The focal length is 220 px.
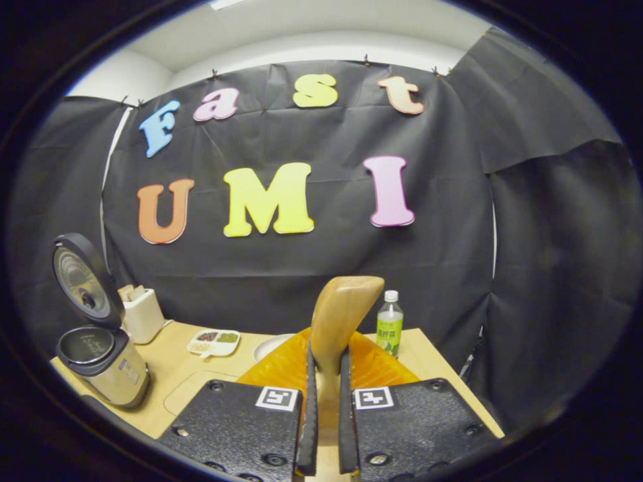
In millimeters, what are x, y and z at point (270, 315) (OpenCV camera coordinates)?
(-194, 324, 762)

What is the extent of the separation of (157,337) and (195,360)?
228mm

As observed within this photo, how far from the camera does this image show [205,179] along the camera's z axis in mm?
742

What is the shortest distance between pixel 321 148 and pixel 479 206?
0.673 m

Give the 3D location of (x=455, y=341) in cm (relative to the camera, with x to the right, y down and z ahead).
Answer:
(58.8, 48.9, 70.1)

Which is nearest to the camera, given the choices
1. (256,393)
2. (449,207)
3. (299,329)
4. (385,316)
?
(256,393)

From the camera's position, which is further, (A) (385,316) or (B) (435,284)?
(B) (435,284)

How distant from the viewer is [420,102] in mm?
702

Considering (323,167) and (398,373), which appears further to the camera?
(323,167)

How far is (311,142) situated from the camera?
2.477 feet

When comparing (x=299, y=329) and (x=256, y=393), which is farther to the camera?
(x=299, y=329)

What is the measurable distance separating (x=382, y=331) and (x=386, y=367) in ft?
1.296

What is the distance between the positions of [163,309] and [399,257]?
1.009 metres

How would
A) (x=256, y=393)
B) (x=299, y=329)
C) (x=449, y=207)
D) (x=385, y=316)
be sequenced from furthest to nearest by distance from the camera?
(x=299, y=329), (x=449, y=207), (x=385, y=316), (x=256, y=393)

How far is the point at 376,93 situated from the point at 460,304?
1078 millimetres

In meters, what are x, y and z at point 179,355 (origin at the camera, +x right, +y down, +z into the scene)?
(-0.404, 0.367, 0.423)

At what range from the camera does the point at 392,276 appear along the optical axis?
2.410 ft

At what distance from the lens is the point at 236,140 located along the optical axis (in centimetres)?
73.9

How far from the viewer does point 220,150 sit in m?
0.736

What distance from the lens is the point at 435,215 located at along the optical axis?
710 mm

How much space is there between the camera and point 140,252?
0.688 meters

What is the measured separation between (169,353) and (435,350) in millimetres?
749

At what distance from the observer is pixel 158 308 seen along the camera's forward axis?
22.88 inches
